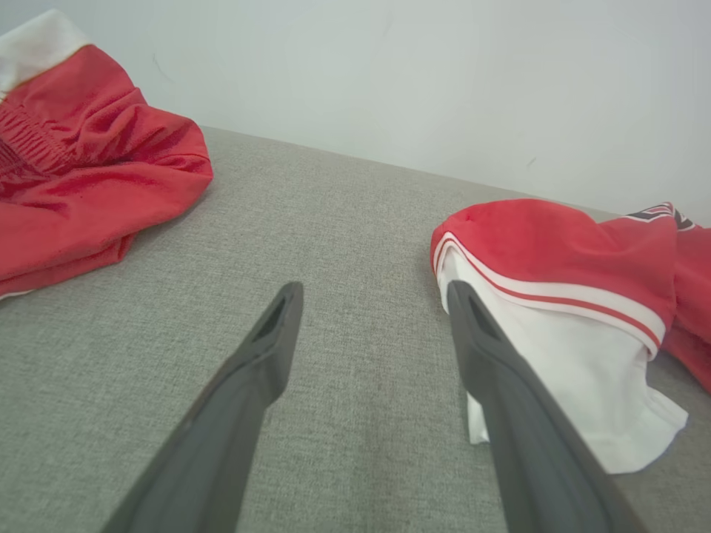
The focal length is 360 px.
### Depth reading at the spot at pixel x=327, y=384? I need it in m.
~0.174 meters.

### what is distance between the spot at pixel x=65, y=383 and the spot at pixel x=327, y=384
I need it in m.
~0.116 meters.

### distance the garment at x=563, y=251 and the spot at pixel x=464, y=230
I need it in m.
~0.059 meters.

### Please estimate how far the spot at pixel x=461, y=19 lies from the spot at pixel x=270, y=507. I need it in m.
~0.576 meters.

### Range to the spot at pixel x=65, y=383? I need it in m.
~0.158 meters.

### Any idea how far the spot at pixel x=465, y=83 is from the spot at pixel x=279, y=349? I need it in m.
~0.551 meters.

